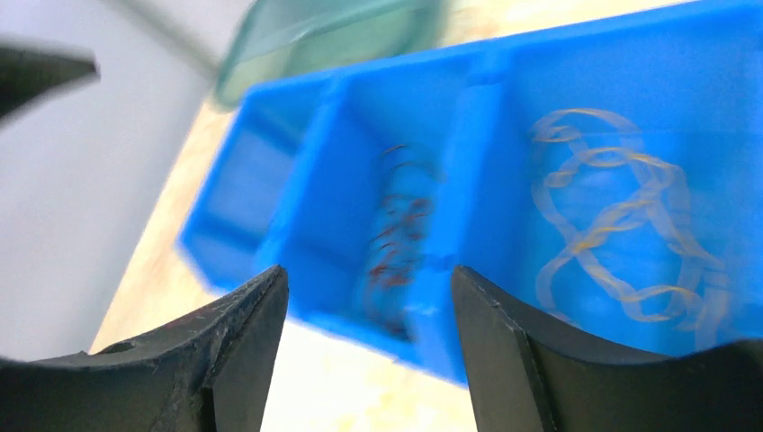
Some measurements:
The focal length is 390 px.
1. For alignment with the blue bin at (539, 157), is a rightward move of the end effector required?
yep
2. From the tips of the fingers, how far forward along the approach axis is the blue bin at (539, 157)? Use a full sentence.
The axial distance from the jaws to the blue bin at (539, 157) is 6.9 in.
